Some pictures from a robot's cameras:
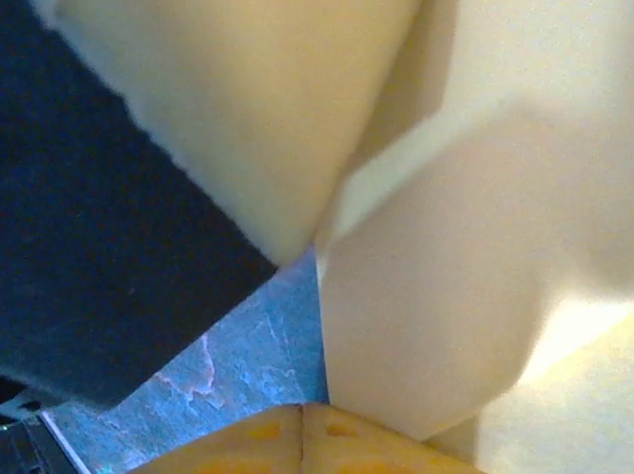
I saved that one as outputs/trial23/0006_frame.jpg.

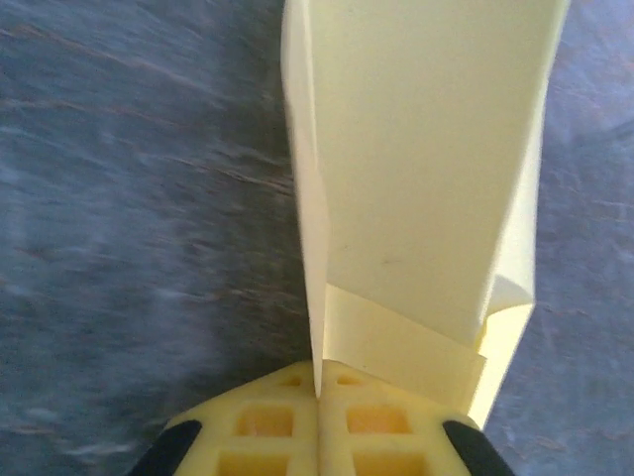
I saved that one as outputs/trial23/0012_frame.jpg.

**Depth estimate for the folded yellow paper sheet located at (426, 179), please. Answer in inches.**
4.4 inches.

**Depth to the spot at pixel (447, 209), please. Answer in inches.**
4.3 inches.

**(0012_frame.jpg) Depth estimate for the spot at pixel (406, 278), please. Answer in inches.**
4.2 inches.

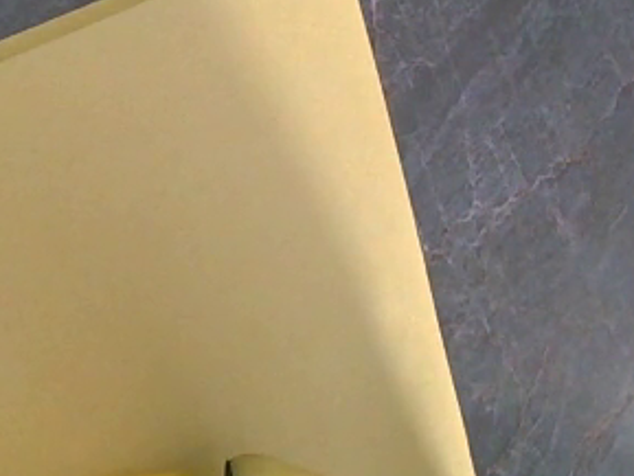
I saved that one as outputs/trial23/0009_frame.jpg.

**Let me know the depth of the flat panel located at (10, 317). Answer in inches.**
3.1 inches.

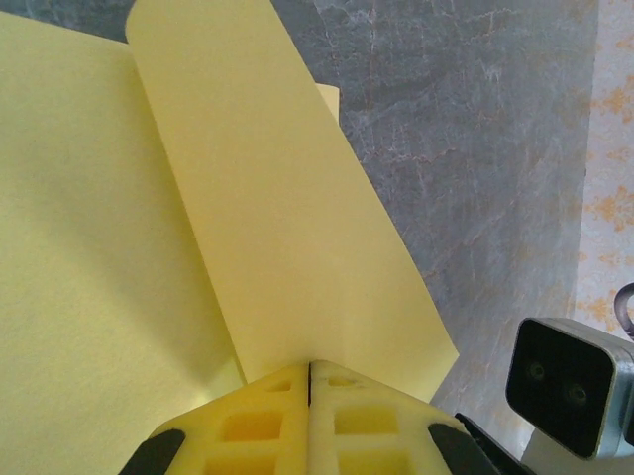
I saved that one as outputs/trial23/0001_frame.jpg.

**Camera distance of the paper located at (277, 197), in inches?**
3.5 inches.

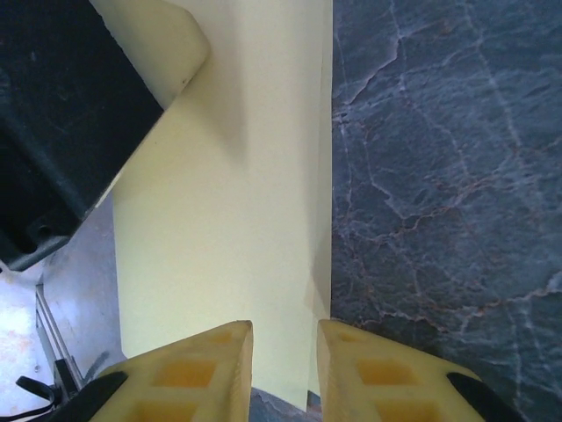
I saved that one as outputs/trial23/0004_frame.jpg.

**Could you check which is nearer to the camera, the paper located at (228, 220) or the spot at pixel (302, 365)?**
The spot at pixel (302, 365).

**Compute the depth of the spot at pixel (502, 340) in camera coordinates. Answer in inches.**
2.6 inches.

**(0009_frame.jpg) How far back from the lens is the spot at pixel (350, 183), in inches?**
4.4 inches.

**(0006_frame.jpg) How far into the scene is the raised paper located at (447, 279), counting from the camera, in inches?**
2.7 inches.

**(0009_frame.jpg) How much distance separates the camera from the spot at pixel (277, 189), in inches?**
4.1 inches.

